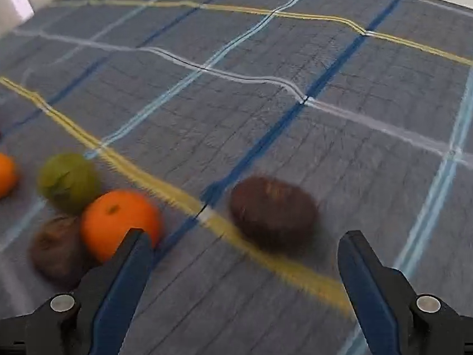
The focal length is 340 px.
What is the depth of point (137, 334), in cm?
13.4
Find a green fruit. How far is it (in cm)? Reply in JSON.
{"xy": [69, 185], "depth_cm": 17.5}
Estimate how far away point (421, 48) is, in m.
0.252
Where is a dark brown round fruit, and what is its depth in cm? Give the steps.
Pixel: (274, 212)
Edge pixels: (229, 198), (313, 228)
Size in pixels = sqrt((313 - 229)^2 + (228 - 198)^2) = 89 px
True size ≈ 4.0 cm
Distance = focal length * true size / size in pixels = 340 * 4.0 / 89 = 15.3 cm
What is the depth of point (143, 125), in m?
0.242
